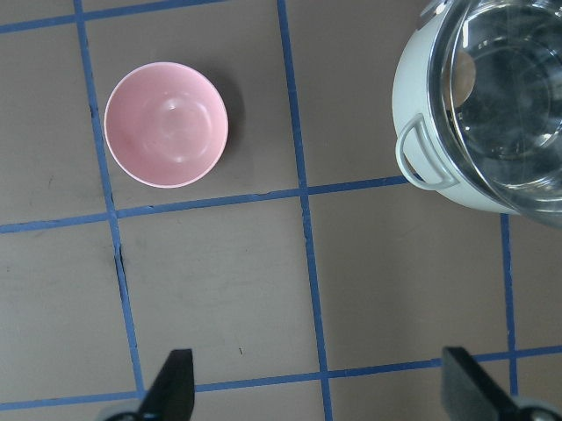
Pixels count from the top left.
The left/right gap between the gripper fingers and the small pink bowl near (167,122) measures 151 mm to the left.
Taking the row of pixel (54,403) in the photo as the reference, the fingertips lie above it.
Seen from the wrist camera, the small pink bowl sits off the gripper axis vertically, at 130 mm up.
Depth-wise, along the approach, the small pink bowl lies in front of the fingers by 340 mm.
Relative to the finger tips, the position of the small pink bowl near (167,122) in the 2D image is higher.
